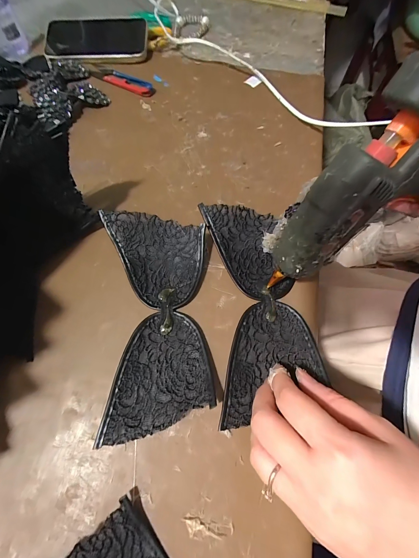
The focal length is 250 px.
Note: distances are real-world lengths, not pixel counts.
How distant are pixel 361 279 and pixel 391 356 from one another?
0.116 metres

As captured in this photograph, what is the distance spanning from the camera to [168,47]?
1.340 ft

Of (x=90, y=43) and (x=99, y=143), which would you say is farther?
(x=90, y=43)

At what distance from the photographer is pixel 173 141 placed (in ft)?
1.086

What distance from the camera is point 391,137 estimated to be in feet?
0.551

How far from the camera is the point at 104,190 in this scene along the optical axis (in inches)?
11.79

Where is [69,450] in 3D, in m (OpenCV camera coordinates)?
(-0.111, 0.136, 0.201)

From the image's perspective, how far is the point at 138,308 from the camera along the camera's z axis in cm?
24.3

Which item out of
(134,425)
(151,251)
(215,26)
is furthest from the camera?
(215,26)

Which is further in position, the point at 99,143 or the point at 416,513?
the point at 99,143

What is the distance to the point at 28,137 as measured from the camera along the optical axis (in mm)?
194

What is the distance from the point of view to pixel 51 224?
0.817ft

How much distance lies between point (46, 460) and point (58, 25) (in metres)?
0.588

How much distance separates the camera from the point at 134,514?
181 mm

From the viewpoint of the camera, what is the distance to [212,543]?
0.589 feet

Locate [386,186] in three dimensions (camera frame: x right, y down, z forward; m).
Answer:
(0.120, -0.063, 0.173)

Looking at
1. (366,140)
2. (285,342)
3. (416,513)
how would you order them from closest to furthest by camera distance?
1. (416,513)
2. (285,342)
3. (366,140)

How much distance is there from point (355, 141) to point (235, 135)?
0.865m

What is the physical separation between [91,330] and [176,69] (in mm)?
414

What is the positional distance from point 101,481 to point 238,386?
12.6 centimetres

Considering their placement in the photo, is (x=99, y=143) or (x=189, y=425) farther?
(x=99, y=143)

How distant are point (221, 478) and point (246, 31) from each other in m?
0.632

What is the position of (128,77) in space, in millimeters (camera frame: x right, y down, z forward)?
(-122, -302, 381)
